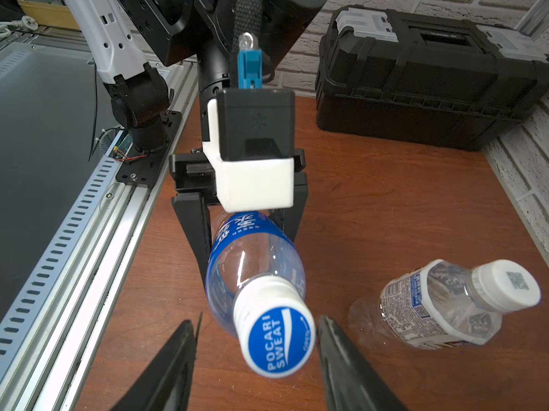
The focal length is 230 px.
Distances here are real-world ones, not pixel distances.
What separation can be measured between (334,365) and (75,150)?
22.00 inches

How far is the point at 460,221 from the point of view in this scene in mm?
469

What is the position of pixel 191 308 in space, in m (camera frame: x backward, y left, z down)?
(-0.322, 0.119, 0.136)

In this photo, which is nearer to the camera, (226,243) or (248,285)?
(248,285)

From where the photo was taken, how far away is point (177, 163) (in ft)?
0.514

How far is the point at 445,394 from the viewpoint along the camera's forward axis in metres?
0.319

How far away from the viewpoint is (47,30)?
61.1 cm

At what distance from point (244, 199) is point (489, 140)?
2.248 feet

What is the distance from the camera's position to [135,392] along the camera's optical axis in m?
0.060

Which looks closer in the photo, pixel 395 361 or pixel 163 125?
pixel 395 361

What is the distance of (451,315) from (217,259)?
0.638ft

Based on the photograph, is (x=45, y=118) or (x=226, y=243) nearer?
(x=226, y=243)

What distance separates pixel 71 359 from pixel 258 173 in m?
0.365

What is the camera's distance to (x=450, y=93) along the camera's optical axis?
464mm

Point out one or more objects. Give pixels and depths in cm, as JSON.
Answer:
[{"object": "blue cap", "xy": [278, 341], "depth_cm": 7.9}]

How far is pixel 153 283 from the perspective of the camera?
33.2cm

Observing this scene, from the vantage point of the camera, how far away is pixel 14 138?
1.380 feet

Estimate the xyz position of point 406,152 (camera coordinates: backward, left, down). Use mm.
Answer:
(-547, -298, -114)
